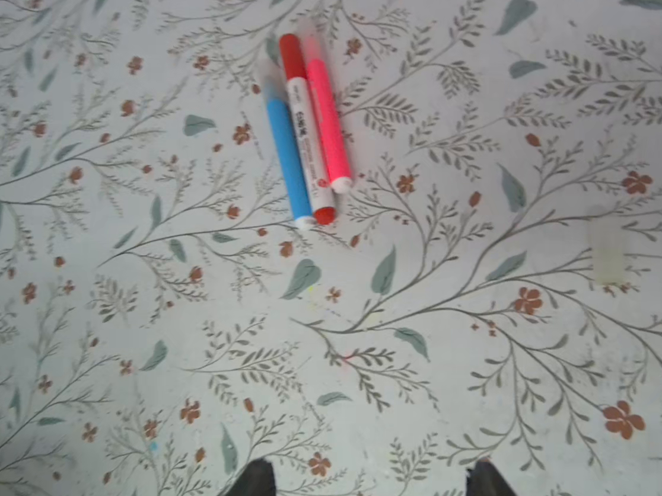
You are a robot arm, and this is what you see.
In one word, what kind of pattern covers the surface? Floral
What's the distance from my viewpoint to the red cap @ (293, 57)? [centimeters] I'd say 30.8 cm.
Which is closer to the camera if you compare the spot at pixel (505, 381) and the spot at pixel (159, 156)? Looks like the spot at pixel (505, 381).
Tell me the distance from the viewpoint to the spot at pixel (257, 263). [centimeters] The camera is 30.1 cm from the spot at pixel (257, 263).
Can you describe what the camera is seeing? Three slim pens lie side by side on a pale surface printed with vines, leaves and small reddish-brown flowers. One is blue, one is white with red ends, and one is bright pink. Two dark gripper tips show at the bottom edge.
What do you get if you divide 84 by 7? Dividing 84 by 7 gives 12.
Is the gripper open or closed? It looks open.
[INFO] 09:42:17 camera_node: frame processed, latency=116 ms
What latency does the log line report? 116 ms
